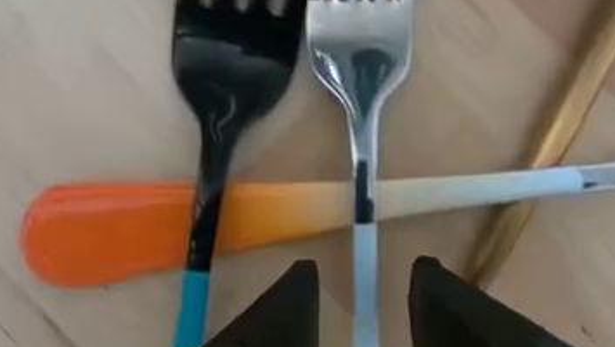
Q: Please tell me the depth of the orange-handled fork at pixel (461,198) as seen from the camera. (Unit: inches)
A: 4.5 in
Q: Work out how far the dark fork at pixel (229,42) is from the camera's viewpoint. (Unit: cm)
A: 11.4 cm
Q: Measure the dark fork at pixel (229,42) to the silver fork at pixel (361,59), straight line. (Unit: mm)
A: 27 mm
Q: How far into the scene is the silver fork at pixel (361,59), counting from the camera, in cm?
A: 11.4 cm
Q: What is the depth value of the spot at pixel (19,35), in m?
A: 0.116 m
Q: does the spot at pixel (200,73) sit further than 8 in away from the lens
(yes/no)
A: no
